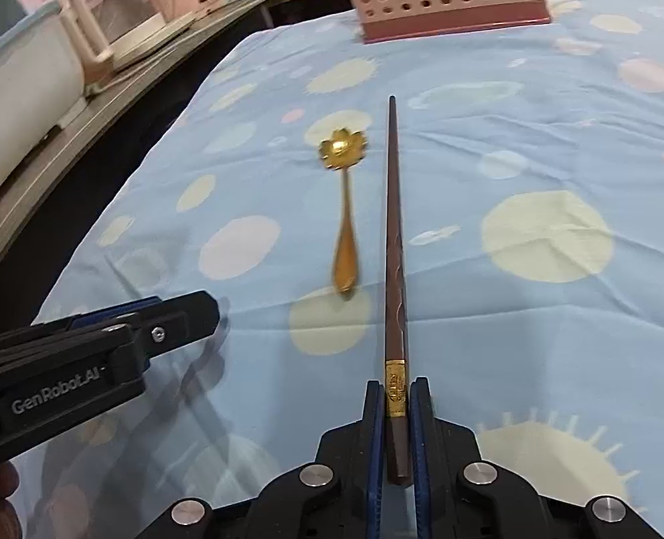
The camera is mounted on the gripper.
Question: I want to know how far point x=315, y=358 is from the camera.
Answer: 15.2 centimetres

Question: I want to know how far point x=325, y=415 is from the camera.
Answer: 13.5 centimetres

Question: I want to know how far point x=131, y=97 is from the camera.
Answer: 43.9 centimetres

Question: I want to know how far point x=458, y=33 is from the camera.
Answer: 31.4 centimetres

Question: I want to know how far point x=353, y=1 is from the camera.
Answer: 34.2 centimetres

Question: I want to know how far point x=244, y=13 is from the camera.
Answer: 59.8 centimetres

